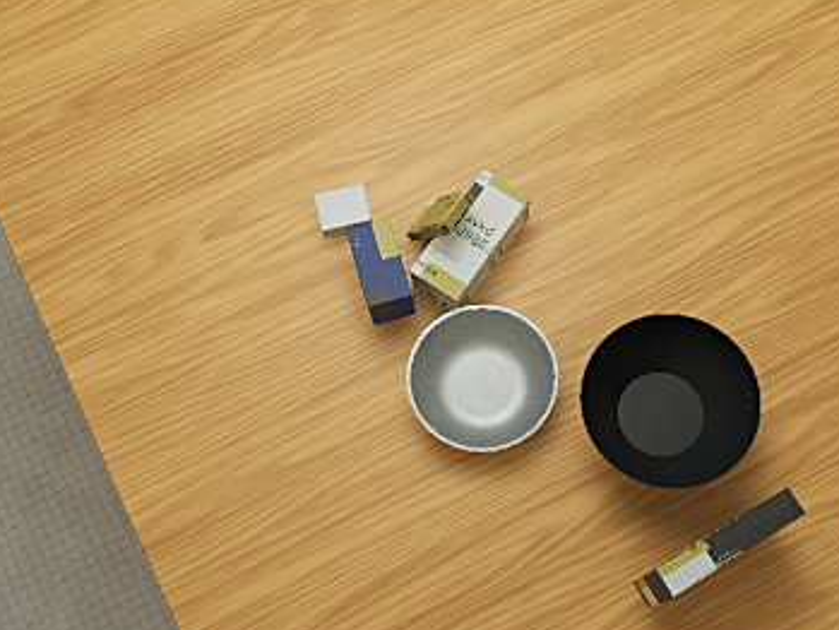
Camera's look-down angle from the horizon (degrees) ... 71°
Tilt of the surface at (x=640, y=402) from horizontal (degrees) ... 0°
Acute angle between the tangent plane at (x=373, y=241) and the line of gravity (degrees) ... 90°
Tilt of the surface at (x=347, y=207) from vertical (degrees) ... 90°
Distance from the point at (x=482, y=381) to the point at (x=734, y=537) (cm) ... 26.2 centimetres
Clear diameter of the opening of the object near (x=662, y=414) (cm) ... 14.9 centimetres
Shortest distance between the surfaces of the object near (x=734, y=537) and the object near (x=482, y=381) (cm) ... 15.0 centimetres
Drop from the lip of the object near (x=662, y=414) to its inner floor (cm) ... 5.4 centimetres
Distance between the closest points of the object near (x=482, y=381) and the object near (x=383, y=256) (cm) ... 2.5 centimetres
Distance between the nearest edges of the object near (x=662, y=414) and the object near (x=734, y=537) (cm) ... 3.4 centimetres
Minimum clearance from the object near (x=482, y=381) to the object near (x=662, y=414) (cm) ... 2.9 centimetres
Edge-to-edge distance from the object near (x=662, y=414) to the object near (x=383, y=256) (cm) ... 16.3 centimetres
